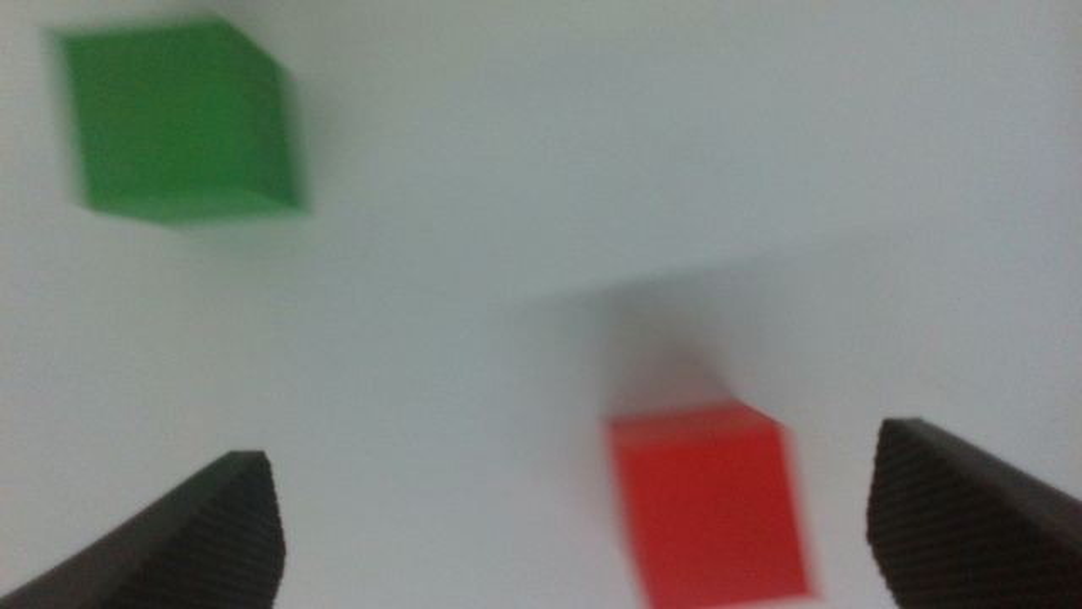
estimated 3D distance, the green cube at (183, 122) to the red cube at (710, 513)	17.8cm
